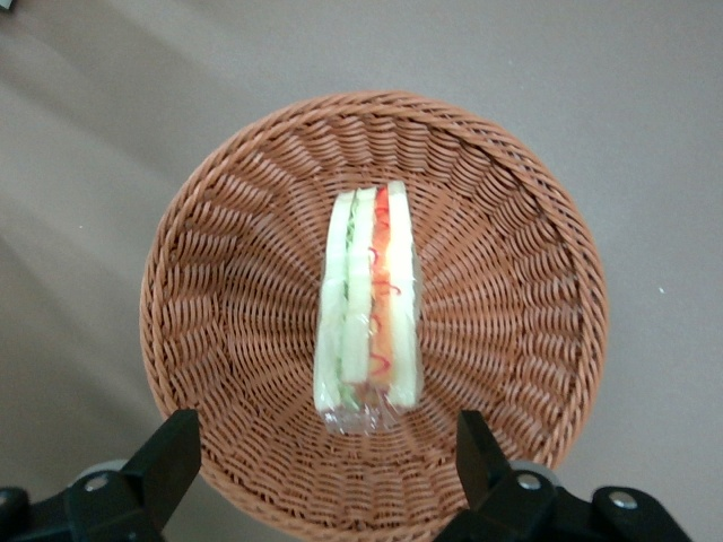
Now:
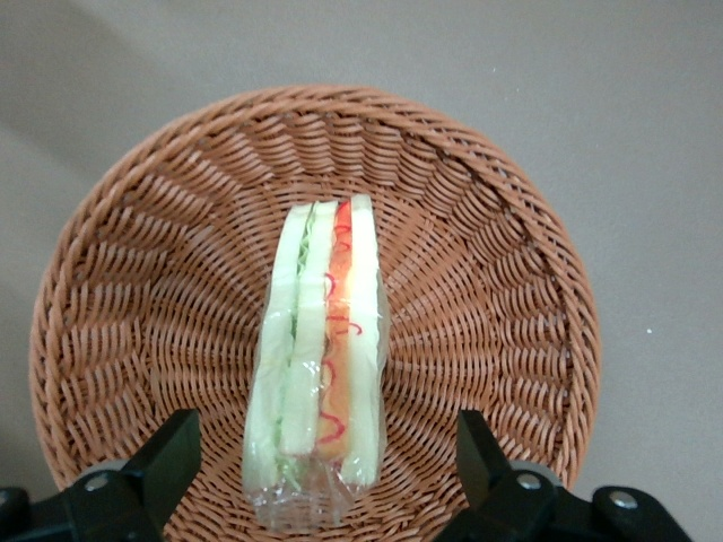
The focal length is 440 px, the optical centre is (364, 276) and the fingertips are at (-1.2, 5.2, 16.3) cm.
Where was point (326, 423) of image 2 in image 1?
[376, 361]
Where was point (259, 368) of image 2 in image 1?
[321, 322]
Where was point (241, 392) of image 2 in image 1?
[302, 351]
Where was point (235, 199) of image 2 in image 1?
[290, 190]
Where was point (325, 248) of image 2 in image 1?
[368, 227]
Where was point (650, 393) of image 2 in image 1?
[663, 346]
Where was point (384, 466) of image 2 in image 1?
[424, 410]
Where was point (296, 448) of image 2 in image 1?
[354, 379]
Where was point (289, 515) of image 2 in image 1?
[350, 430]
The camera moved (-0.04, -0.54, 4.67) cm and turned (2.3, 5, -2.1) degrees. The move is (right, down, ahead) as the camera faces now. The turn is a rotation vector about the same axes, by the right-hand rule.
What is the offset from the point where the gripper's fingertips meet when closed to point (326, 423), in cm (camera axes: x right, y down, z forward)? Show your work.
Same point in image 1: (376, 361)
Lens distortion: small
Without the rotation = (376, 361) rotated by (-2.3, -5, 2.1) degrees = (334, 379)
Parallax in y = 379 - 423 = -44 px
Pixels from centre = 379 - 276 = 103 px
Depth = (focal length * move down - pixels from centre * move ahead) / parallax = (440 * (-0.54) - 103 * 4.67) / (-44) = (-237.6 - 481.01) / (-44) = -718.61 / (-44) = 16.3 cm
Right of the camera = (x - centre x) * depth / focal length = (326 - 364) * 16.3 / 440 = -1.4 cm
Down from the camera = (y - centre y) * depth / focal length = (423 - 276) * 16.3 / 440 = 5.4 cm
From the fingertips = (right, down, depth) - fingertips = (-1.4, 5.4, 16.3) - (-1.2, 5.2, 16.3) = (-0.2, 0.2, 0.0) cm
Between the fingers? yes
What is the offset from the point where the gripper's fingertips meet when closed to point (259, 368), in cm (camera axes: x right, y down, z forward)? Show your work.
Same point in image 1: (321, 322)
Lens distortion: small
Without the rotation = (321, 322) rotated by (-2.3, -5, 2.1) degrees = (279, 338)
Parallax in y = 338 - 368 = -30 px
Pixels from centre = 338 - 276 = 62 px
Depth = (focal length * move down - pixels from centre * move ahead) / parallax = (440 * (-0.54) - 62 * 4.67) / (-30) = (-237.6 - 289.54) / (-30) = -527.14 / (-30) = 17.6 cm
Right of the camera = (x - centre x) * depth / focal length = (259 - 364) * 17.6 / 440 = -4.2 cm
Down from the camera = (y - centre y) * depth / focal length = (368 - 276) * 17.6 / 440 = 3.7 cm
From the fingertips = (right, down, depth) - fingertips = (-4.2, 3.7, 17.6) - (-1.2, 5.2, 16.3) = (-3.0, -1.5, 1.3) cm
Between the fingers? no
